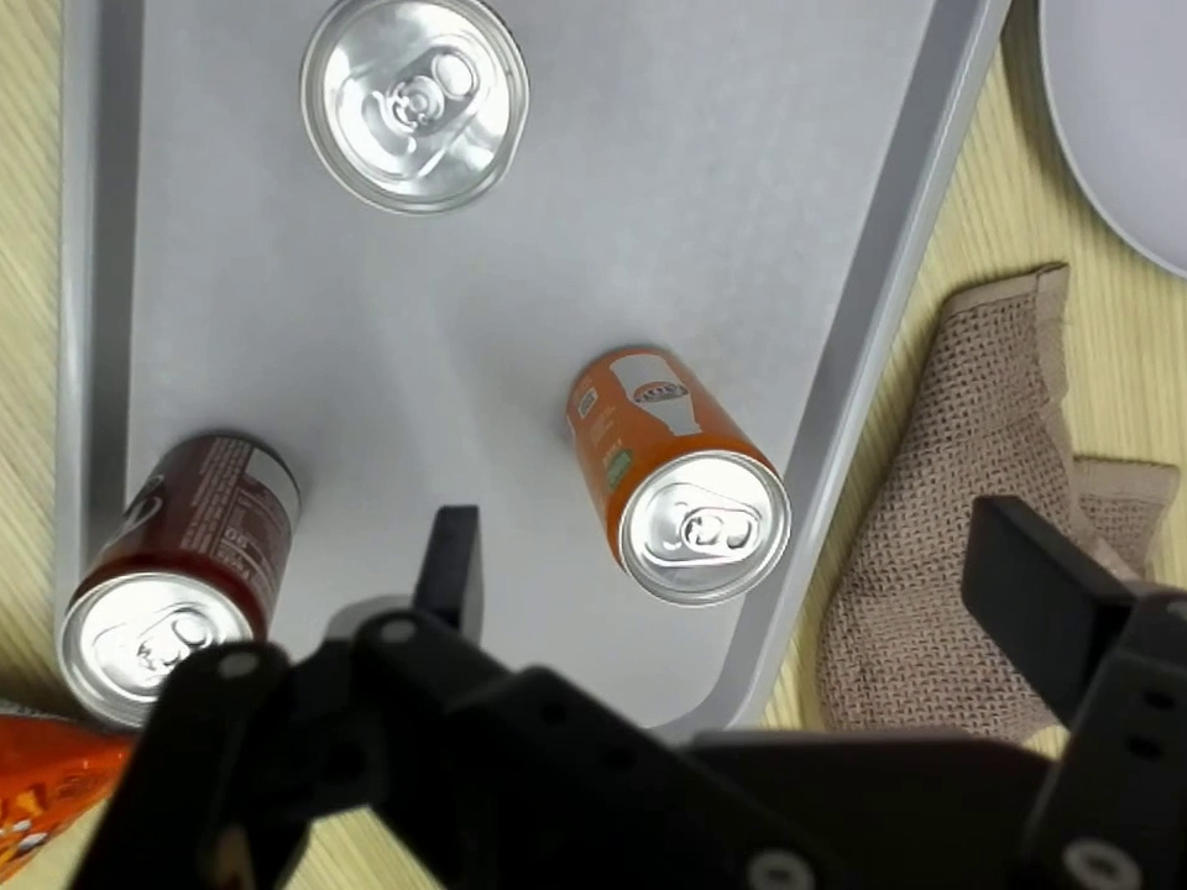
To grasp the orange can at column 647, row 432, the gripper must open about 5 centimeters.
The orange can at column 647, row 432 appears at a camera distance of 28 centimeters.
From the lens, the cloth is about 37 centimeters away.
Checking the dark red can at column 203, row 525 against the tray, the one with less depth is the dark red can.
